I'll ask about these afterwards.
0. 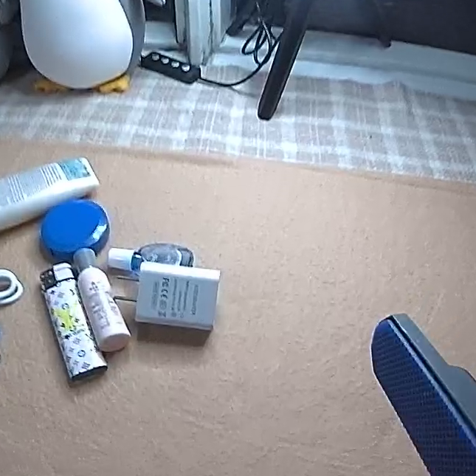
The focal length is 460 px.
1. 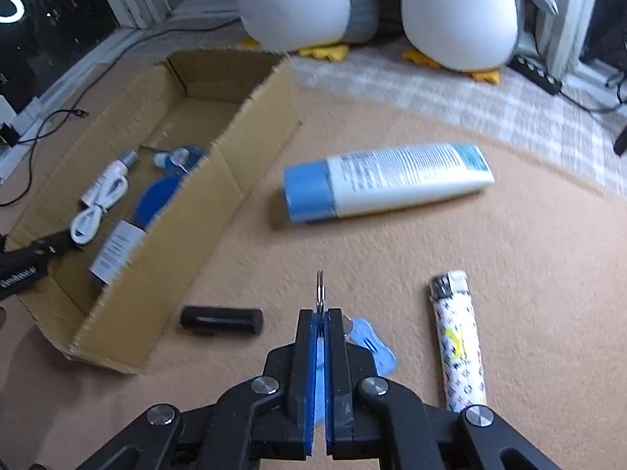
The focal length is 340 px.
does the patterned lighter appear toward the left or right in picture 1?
Right.
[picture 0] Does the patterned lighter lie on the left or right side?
Left.
